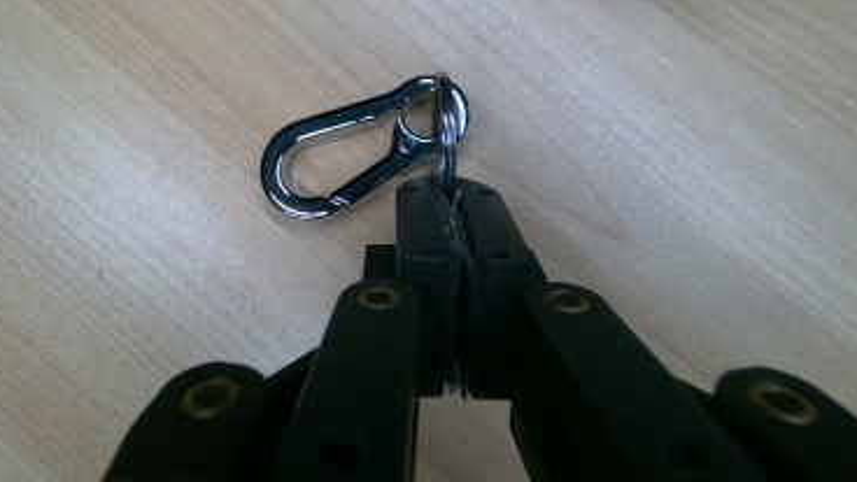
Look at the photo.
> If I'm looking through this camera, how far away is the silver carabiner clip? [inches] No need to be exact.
4
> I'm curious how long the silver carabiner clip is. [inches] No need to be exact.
2
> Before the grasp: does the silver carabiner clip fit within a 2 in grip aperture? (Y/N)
Y
